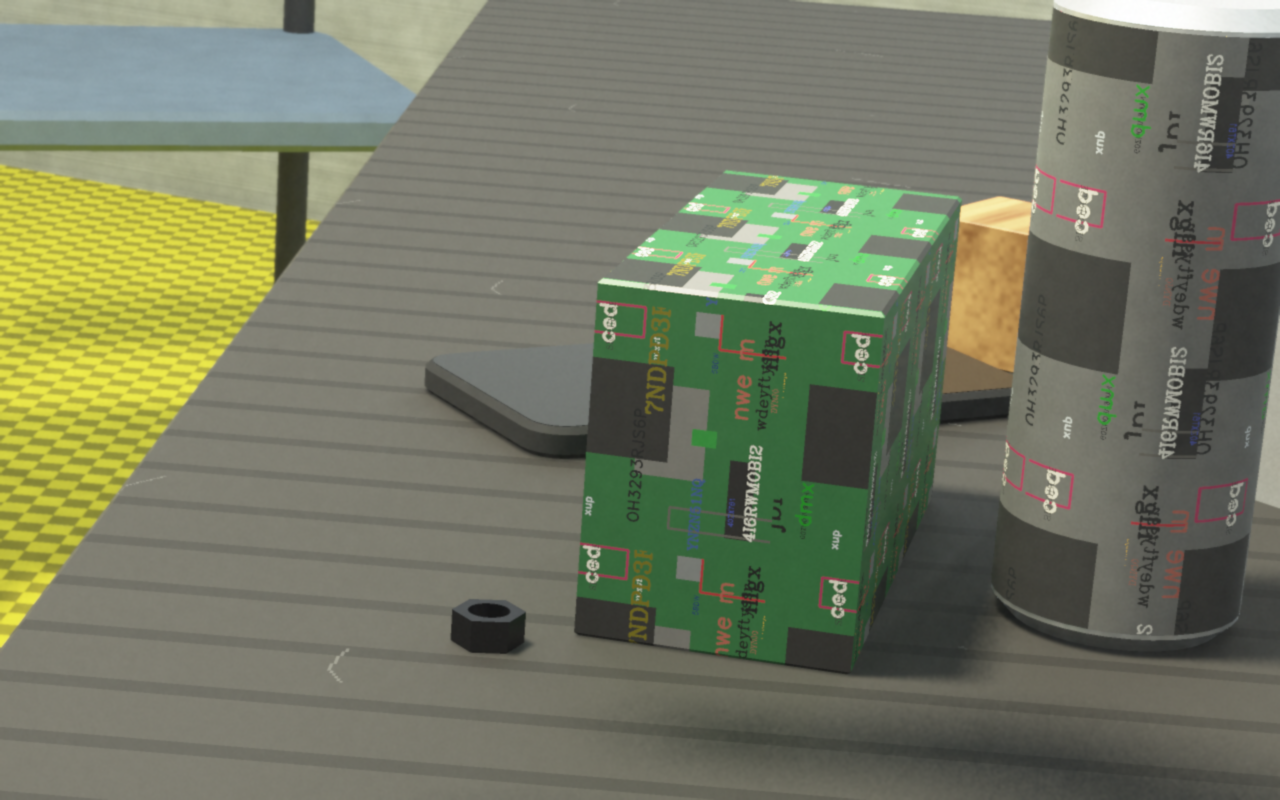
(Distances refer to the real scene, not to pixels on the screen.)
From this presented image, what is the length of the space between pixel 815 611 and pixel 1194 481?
3.28 inches

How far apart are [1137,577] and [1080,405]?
3.8 centimetres

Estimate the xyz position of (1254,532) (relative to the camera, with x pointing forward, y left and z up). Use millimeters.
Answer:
(688, -146, -31)

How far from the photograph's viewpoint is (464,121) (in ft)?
3.733

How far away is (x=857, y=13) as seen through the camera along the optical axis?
1.523 m

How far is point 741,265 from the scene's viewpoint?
588mm

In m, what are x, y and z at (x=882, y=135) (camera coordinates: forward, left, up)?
(1.173, -0.098, 0.107)

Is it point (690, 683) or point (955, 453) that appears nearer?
point (690, 683)

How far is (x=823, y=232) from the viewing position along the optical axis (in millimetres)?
624

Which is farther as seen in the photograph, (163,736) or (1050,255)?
(1050,255)

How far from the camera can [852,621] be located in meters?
0.573

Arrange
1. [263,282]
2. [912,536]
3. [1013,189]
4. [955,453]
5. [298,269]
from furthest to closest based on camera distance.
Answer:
[263,282] → [1013,189] → [298,269] → [955,453] → [912,536]

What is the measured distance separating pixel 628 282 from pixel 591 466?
3.8cm

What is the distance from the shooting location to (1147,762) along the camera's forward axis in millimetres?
543

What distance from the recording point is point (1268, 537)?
26.95 inches

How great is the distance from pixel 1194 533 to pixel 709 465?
0.338 ft

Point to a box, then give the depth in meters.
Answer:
(765, 419), 0.567 meters

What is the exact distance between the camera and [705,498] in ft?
1.881
